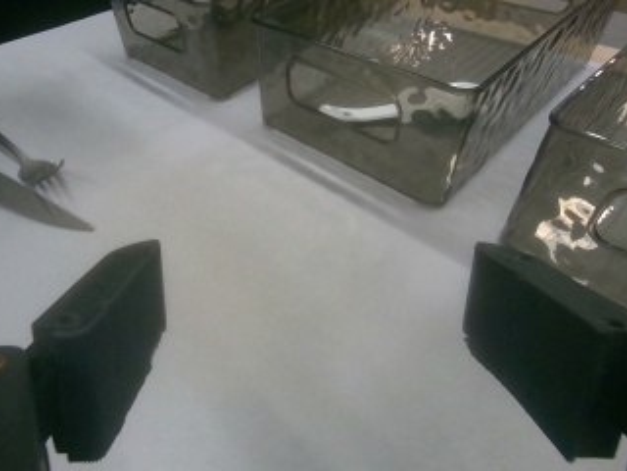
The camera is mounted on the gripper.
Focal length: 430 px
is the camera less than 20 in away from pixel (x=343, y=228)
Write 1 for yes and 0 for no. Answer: 1
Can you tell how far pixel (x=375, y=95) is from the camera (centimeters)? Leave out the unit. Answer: 23.7
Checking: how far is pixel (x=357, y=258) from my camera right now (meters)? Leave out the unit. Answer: 0.233
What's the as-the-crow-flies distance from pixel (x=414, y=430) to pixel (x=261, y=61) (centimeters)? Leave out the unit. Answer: 23.5
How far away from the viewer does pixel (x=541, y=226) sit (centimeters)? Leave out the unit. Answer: 21.6
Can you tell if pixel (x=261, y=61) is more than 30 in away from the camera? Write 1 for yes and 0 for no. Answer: 0
